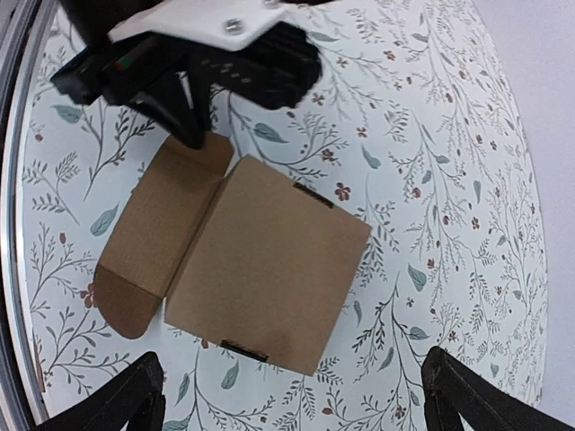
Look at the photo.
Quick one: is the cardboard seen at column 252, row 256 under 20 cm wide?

Yes.

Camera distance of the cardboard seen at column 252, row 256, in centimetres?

It's about 17.5 cm away.

